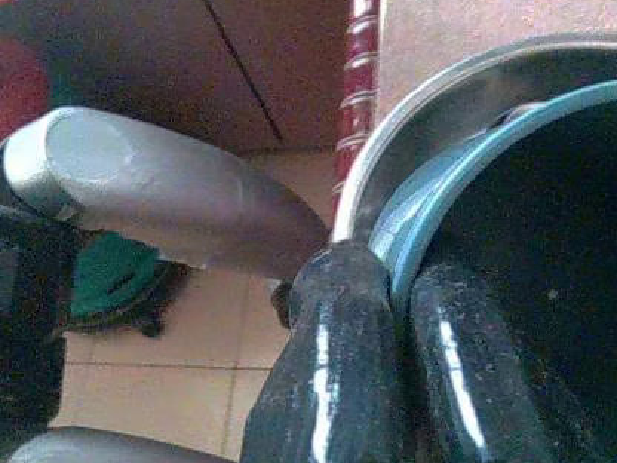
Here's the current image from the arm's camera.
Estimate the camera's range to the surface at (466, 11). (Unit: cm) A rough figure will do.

26 cm.

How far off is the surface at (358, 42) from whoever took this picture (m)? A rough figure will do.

0.27 m.

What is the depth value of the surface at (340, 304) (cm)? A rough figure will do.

7 cm.

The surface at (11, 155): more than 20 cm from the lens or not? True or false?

True.

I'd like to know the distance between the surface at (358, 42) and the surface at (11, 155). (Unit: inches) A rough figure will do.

9 in.

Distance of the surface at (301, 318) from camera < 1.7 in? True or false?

False.

